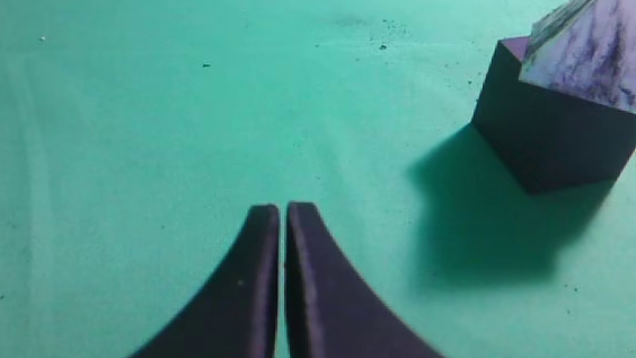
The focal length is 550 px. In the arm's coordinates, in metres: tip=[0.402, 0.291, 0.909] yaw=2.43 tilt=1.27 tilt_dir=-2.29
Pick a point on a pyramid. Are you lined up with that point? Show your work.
Pyramid: at (582, 45)
Going straight down, the gripper lands: below the image
Gap right in the image ≈ 0.138 m
Gap up in the image ≈ 0.143 m
Image right, in the arm's axes = (cos(yaw), sin(yaw)) = (cos(2.43), sin(2.43)) = (-0.757, 0.653)
Image up, in the arm's axes = (-sin(yaw), cos(yaw)) = (-0.653, -0.757)
Move = gap right · image right + gap up · image up = 0.138 · (-0.757, 0.653) + 0.143 · (-0.653, -0.757) = (-0.198, -0.018) m
Goal = tip + move = (0.402, 0.291) + (-0.198, -0.018) = (0.204, 0.273) m
Length of the move = √((-0.198)² + (-0.018)²) = 0.199 m
Lined up (within 0.02 m)? 0.199 ≥ 0.02, so no
